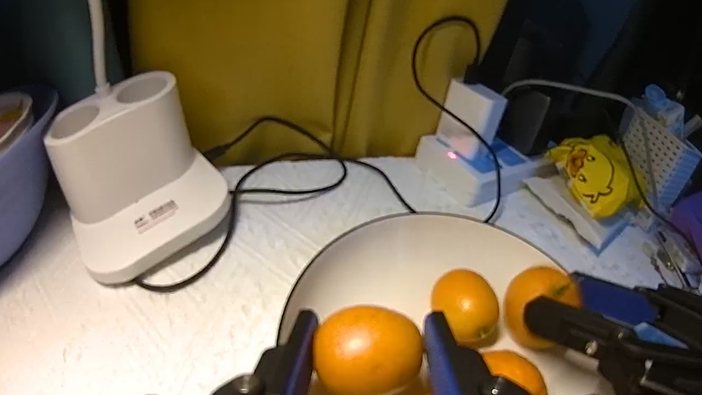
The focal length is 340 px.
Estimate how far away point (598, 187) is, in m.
0.247
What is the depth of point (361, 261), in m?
0.168
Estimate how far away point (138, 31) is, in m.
0.143
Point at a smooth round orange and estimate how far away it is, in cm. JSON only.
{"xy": [366, 349], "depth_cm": 9.6}
